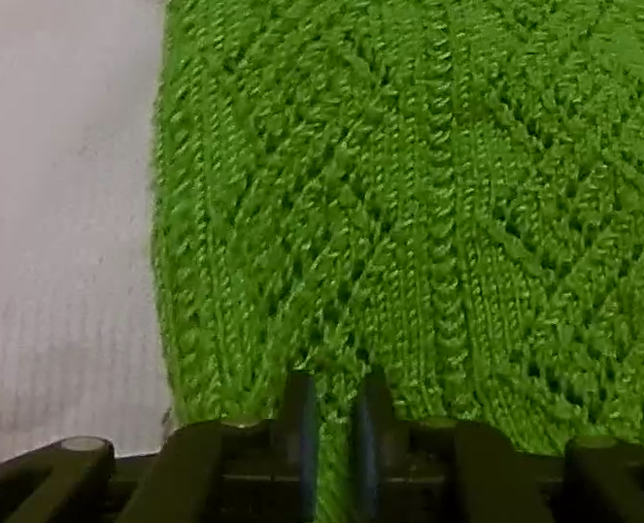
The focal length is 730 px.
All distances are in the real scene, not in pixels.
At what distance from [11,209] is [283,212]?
6.3cm

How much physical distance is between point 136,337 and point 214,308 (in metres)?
0.018

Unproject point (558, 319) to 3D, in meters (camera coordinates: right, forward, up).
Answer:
(0.054, 0.160, -0.014)

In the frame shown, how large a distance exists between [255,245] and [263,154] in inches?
0.88

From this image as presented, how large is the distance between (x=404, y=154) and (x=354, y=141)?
1.2cm

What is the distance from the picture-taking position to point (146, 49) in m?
0.176

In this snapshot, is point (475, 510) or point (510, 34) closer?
point (475, 510)

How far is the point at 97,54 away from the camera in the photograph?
17.4cm

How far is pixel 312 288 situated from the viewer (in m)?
0.153

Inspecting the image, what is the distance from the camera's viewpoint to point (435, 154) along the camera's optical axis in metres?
0.170

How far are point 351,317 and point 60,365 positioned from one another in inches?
2.41

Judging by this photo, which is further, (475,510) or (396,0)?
(396,0)

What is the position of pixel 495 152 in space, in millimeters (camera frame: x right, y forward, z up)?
(42, 172, 26)

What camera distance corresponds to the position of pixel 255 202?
159mm

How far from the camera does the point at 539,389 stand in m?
0.153

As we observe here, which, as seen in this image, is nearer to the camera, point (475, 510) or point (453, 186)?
point (475, 510)

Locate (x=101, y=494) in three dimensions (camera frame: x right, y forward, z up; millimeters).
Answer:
(-30, 91, -31)

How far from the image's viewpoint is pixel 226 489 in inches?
3.79

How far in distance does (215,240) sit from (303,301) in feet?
0.076

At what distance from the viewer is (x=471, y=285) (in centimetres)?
16.0

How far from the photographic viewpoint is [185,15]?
17.8 cm
